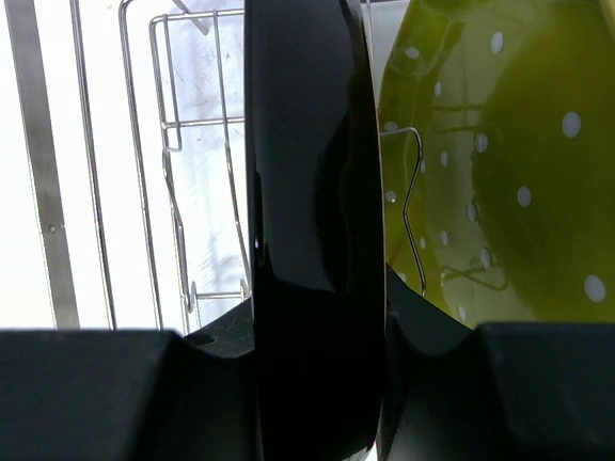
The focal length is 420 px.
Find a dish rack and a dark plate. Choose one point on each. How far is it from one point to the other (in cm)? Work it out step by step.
Dish rack: at (136, 216), depth ≈ 29.0 cm
Dark plate: at (314, 178), depth ≈ 7.1 cm
Difference across the image ≈ 13.6 cm
Depth difference = 29.0 − 7.1 = 21.9 cm
Straight-line distance = √(difference across the image² + depth difference²) = √(13.6² + 21.9²) = 25.8 cm
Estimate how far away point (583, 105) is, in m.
0.113
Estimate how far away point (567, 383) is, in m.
0.030
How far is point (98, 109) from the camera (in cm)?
28.2
